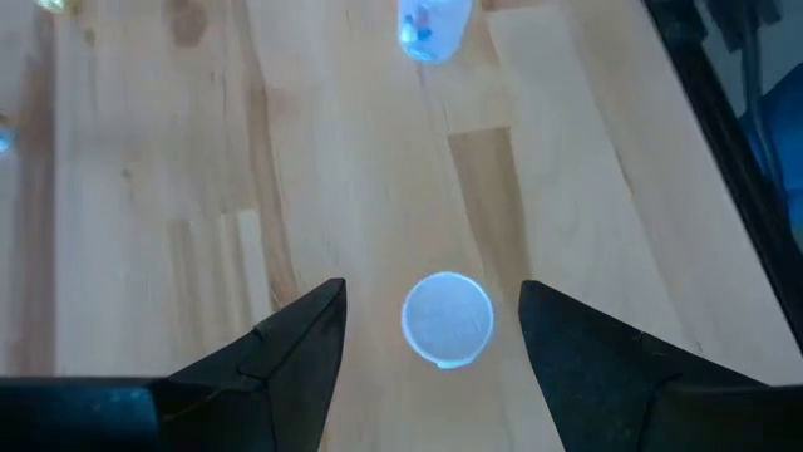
Of the white cap at (447,312) and the larger labelled bottle at (433,19), is the larger labelled bottle at (433,19) the one that isn't nearer the camera? yes
Printing this photo line by line beginning at the top, would the white cap at (447,312) start printing earlier than the larger labelled bottle at (433,19)? no
